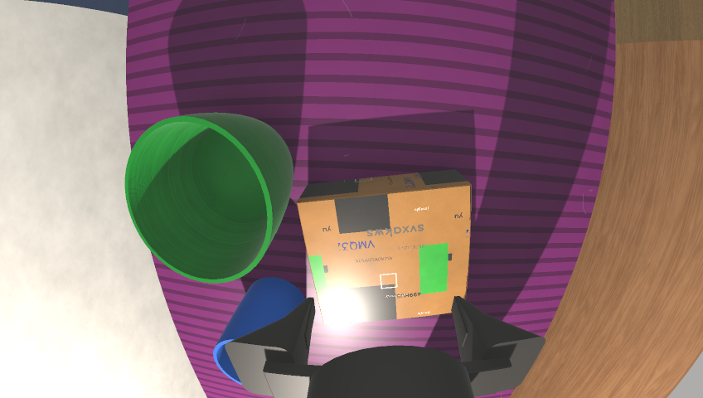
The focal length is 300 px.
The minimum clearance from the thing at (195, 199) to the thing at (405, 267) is 0.8 cm.
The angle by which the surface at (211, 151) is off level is 0°.
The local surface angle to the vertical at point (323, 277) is 90°.
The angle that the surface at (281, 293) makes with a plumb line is 2°.
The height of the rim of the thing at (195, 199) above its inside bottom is 10.7 cm.
